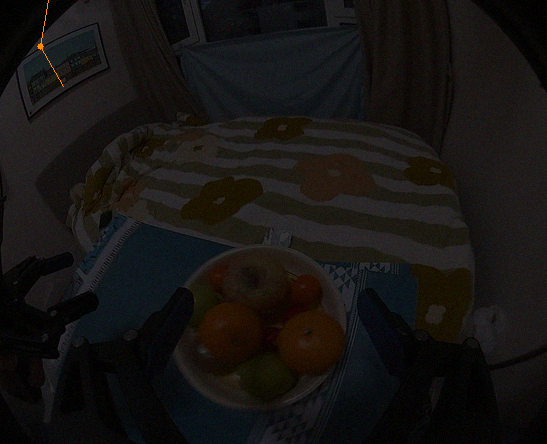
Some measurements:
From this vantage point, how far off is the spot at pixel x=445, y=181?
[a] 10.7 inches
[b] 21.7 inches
[b] 21.7 inches
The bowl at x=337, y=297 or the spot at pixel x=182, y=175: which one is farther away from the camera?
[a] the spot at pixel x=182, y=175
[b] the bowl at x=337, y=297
[a] the spot at pixel x=182, y=175
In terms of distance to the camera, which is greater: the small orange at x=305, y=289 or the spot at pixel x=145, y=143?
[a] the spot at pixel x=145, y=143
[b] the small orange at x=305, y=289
[a] the spot at pixel x=145, y=143
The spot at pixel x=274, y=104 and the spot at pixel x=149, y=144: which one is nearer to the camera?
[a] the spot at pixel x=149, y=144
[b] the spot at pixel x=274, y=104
[a] the spot at pixel x=149, y=144
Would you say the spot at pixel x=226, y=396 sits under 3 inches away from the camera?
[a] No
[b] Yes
[a] No
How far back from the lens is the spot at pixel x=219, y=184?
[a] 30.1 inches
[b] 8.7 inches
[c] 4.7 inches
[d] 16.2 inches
[a] 30.1 inches
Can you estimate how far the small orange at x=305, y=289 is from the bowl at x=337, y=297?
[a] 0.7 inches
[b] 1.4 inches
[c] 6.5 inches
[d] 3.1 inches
[b] 1.4 inches
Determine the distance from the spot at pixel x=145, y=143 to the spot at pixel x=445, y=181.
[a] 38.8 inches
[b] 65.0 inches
[b] 65.0 inches
